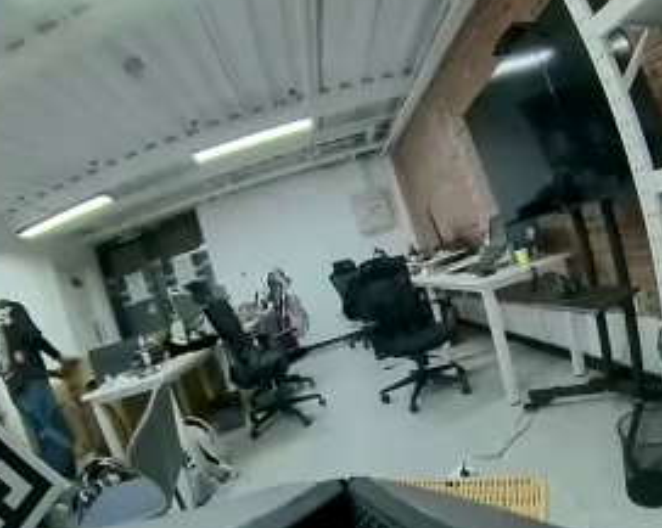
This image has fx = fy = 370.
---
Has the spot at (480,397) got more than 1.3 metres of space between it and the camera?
Yes
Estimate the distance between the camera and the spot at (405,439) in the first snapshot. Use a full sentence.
The distance between the lens and the spot at (405,439) in the first snapshot is 1.84 metres.
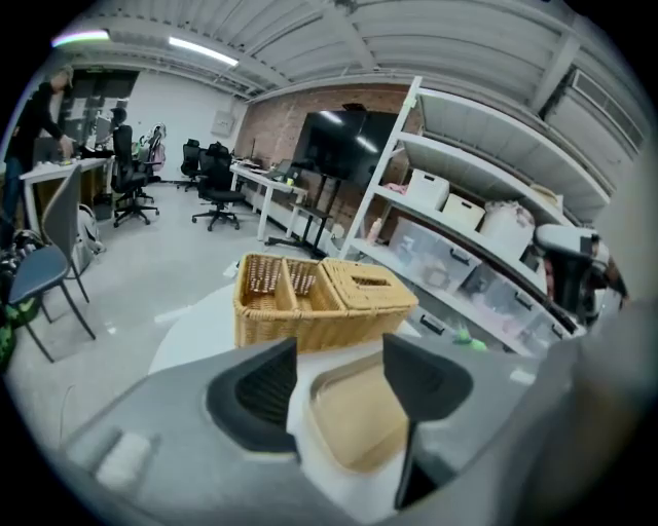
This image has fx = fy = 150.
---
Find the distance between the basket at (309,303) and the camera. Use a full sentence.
By my estimate, the basket at (309,303) is 0.29 metres from the camera.
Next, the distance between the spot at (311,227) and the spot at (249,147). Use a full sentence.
The spot at (311,227) and the spot at (249,147) sit about 2.59 metres from each other.
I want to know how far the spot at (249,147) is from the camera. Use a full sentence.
The range from the camera to the spot at (249,147) is 2.65 metres.
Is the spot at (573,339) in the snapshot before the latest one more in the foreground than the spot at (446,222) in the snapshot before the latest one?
Yes
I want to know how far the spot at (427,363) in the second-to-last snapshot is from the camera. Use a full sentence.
The z-distance from the camera to the spot at (427,363) in the second-to-last snapshot is 2.35 metres.
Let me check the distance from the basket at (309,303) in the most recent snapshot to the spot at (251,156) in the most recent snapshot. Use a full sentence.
Measured in 3D, the distance from the basket at (309,303) in the most recent snapshot to the spot at (251,156) in the most recent snapshot is 3.10 metres.
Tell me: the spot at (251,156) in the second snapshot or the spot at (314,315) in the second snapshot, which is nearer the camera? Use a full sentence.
Of the spot at (251,156) in the second snapshot and the spot at (314,315) in the second snapshot, the one in front from the camera's view is the spot at (314,315) in the second snapshot.
